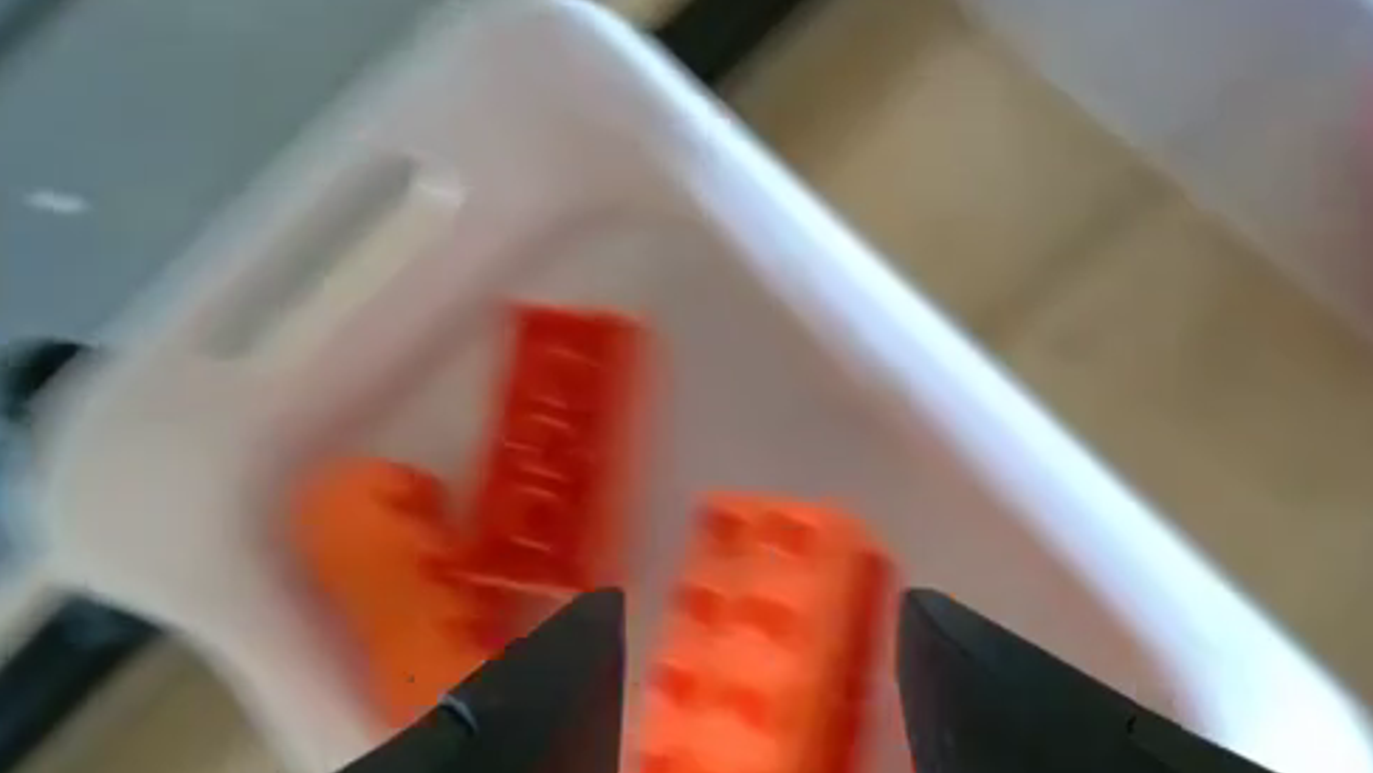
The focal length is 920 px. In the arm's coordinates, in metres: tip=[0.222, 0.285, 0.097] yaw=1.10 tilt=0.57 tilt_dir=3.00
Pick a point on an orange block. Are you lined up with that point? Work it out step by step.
Orange block: at (756, 681)
Where the gripper would land: (815, 639)
Error right in the picture ≈ -0.011 m
Error up in the picture ≈ -0.007 m
Picture right, in the arm's axes = (cos(yaw), sin(yaw)) = (cos(1.10), sin(1.10)) = (0.454, 0.891)
Picture up, in the arm's axes = (-sin(yaw), cos(yaw)) = (-0.891, 0.454)
Move = error right × picture right + error up × picture up = -0.011 × (0.454, 0.891) + (-0.007) × (-0.891, 0.454) = (0.001, -0.013) m
Goal = tip + move = (0.222, 0.285) + (0.001, -0.013) = (0.223, 0.272) m
Length of the move = √(0.001² + (-0.013)²) = 0.013 m
Lined up (within 0.02 m)? 0.013 < 0.02, so yes
